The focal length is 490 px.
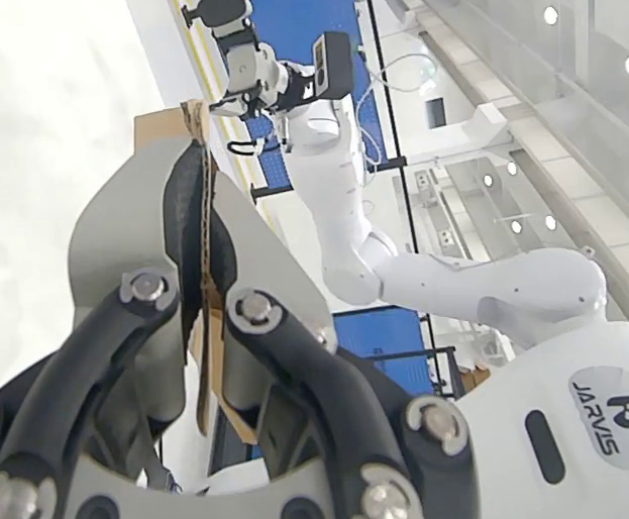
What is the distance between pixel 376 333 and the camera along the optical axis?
4178mm

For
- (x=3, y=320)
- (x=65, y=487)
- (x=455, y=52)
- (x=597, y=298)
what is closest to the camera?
(x=65, y=487)

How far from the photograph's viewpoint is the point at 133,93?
0.637 metres

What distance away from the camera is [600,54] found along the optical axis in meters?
4.856

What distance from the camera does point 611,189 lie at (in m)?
5.233

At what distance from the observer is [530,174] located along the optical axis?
5845 mm

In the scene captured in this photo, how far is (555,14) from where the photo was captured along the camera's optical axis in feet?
16.698

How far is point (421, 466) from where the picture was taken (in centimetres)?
7.8

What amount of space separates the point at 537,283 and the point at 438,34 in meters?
6.777

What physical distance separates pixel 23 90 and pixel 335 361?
1.432ft

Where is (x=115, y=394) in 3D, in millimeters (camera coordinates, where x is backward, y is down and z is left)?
(-80, 23, 33)

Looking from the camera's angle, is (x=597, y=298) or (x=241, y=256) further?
(x=597, y=298)

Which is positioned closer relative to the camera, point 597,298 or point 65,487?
point 65,487

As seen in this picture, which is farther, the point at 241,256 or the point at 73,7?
the point at 73,7

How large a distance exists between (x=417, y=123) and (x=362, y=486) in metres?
6.629

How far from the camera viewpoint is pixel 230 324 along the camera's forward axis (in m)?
0.090

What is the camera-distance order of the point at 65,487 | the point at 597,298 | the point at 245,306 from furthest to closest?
the point at 597,298, the point at 245,306, the point at 65,487

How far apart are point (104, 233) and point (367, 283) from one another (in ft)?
2.372

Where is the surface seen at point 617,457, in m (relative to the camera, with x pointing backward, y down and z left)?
(-0.470, 0.161, -0.246)

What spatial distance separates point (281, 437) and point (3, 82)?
0.413 metres

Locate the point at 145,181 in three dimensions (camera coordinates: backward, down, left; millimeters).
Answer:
(-108, -18, 39)

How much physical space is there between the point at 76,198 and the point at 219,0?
10.44 inches

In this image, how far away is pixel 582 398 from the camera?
20.25 inches
